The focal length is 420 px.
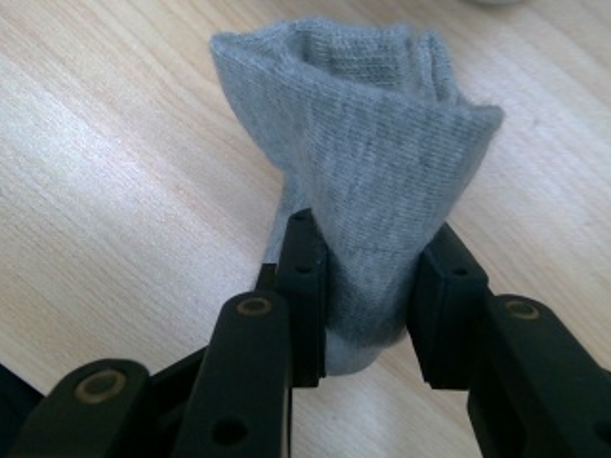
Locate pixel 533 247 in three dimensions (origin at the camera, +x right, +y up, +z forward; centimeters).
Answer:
(8.4, -0.7, 14.8)

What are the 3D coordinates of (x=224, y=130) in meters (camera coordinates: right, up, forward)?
(-0.028, 0.035, 0.147)

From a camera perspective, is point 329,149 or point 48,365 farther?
point 48,365

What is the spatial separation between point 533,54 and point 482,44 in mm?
19

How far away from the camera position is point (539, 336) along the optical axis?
62 mm

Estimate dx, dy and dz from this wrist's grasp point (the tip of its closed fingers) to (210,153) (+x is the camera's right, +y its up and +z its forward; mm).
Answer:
(-49, 33, 37)

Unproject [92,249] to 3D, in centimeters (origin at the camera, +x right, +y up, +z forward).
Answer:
(-7.7, -0.7, 15.4)

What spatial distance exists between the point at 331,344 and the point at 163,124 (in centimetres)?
10.0

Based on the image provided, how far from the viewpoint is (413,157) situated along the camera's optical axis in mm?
68

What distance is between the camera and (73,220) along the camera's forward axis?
15.3cm

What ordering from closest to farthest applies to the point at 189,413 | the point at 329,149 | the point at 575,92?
the point at 189,413 < the point at 329,149 < the point at 575,92

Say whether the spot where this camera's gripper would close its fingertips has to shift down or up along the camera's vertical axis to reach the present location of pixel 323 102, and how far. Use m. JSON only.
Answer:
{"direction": "up", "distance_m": 0.027}

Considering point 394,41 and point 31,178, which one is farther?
point 31,178

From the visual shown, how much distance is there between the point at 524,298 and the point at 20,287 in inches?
6.58

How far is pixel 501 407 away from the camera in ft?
0.207

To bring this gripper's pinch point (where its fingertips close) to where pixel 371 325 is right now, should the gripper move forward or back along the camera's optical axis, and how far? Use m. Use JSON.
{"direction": "back", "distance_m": 0.023}

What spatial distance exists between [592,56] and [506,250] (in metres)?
0.075

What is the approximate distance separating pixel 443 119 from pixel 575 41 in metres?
0.115

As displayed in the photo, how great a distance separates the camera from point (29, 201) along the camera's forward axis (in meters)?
0.153

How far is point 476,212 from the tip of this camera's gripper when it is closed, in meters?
0.060

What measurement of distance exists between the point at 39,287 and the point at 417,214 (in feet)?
0.477

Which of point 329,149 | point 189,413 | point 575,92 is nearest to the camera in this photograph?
point 189,413

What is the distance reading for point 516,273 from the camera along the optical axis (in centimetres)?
14.9

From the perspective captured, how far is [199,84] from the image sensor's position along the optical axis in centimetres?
14.6

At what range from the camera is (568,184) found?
5.69 inches

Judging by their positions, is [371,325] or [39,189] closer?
[371,325]

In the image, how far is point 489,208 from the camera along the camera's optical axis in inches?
5.77
